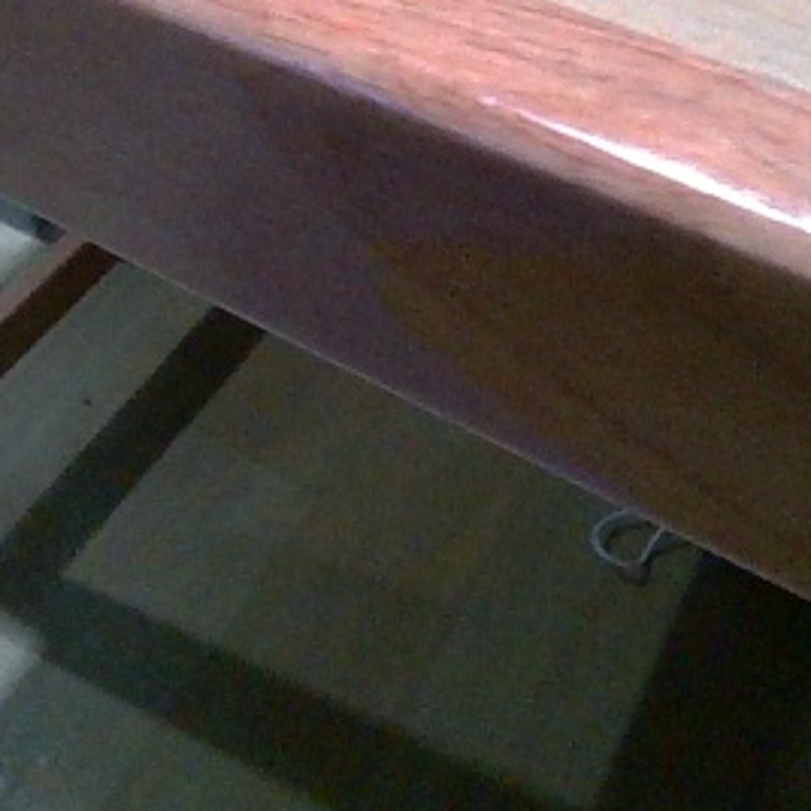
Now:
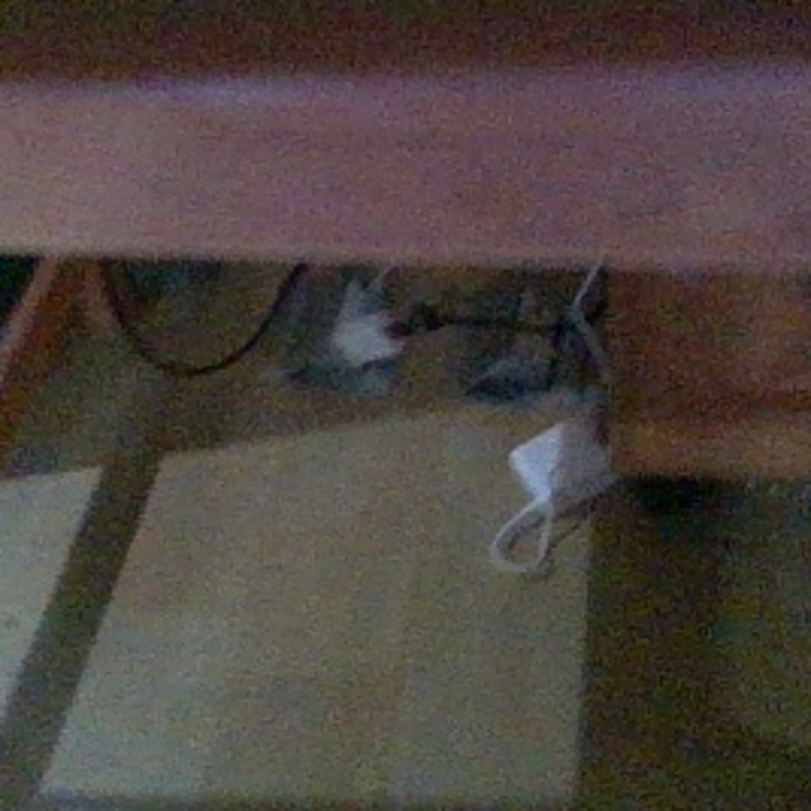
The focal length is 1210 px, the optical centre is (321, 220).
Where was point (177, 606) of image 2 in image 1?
[257, 452]
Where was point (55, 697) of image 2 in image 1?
[108, 489]
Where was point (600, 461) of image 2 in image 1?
hidden
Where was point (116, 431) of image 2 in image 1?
hidden
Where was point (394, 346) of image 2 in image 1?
hidden
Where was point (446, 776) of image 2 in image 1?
[468, 729]
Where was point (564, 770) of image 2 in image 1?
[591, 775]
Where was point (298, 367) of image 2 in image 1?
hidden
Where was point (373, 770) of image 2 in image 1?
[396, 692]
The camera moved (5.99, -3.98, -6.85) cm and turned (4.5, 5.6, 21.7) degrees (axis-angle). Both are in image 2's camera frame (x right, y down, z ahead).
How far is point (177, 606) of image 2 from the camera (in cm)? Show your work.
In image 1: (257, 452)
Lens distortion: small
Without the rotation = (257, 452) rotated by (-4.5, -5.6, -21.7) degrees = (249, 582)
Parallax in x = 249 - 177 = 72 px
Pixels from centre = 249 - 321 = -72 px
Depth = (focal length · move right - pixels from centre · move ahead) / parallax = (1210 · 5.99 - (-72) · (-6.85)) / 72 = (7247.9 - 493.2) / 72 = 6754.7 / 72 = 93.8 cm
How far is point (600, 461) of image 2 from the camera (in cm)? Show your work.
In image 1: hidden, so can't triangulate
Depth ≈ 93.1 cm
